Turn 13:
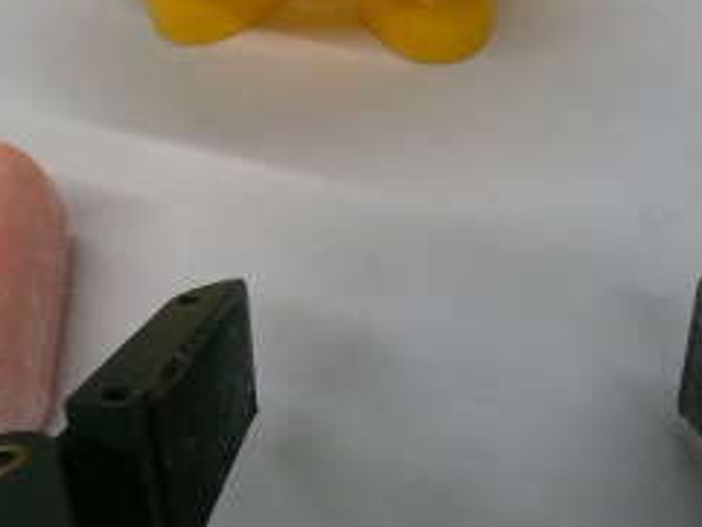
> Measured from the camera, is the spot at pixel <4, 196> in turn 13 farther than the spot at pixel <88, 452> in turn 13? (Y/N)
Y
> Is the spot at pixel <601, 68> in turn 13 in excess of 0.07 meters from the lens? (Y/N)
Y
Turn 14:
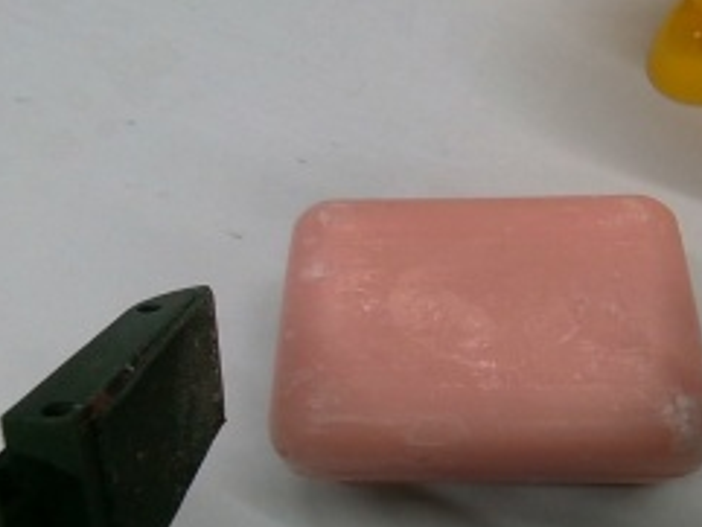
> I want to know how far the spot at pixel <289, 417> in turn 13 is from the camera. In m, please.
0.113
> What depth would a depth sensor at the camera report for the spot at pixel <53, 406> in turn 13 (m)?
0.120
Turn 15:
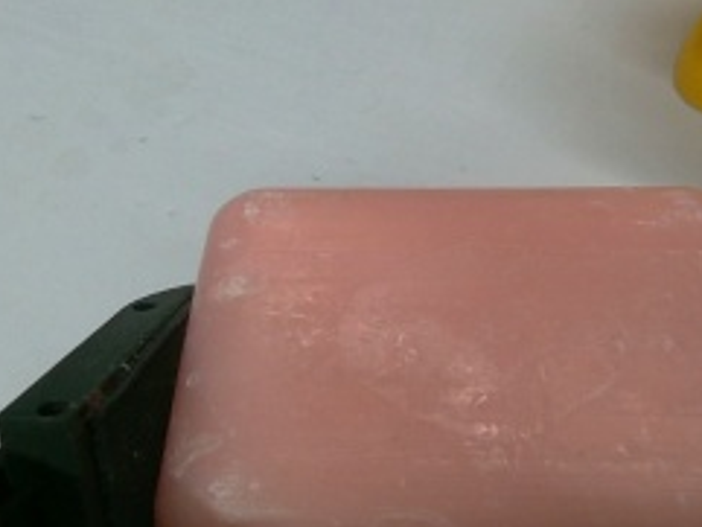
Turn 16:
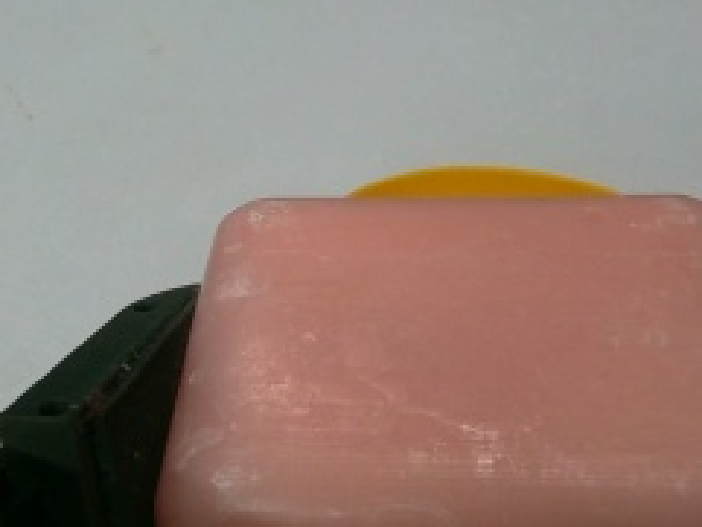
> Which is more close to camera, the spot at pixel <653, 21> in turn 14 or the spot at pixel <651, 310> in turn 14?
spot at pixel <651, 310> in turn 14
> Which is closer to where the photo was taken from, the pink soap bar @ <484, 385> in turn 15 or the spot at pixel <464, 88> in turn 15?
pink soap bar @ <484, 385> in turn 15
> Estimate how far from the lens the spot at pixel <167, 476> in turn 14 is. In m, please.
0.082
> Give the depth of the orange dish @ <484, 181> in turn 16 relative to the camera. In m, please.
0.194
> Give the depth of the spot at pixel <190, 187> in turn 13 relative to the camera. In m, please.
0.143
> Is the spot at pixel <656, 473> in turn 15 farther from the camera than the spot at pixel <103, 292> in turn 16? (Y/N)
N
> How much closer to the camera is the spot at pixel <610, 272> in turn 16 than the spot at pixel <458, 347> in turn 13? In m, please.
0.038
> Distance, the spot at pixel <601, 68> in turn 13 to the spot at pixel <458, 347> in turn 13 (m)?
0.080
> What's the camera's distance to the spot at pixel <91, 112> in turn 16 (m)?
0.336
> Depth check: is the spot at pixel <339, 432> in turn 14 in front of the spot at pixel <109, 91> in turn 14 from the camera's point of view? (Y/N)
Y
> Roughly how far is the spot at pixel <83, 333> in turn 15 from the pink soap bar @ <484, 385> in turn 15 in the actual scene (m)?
0.114
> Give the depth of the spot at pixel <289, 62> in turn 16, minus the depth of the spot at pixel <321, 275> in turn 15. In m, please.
0.247
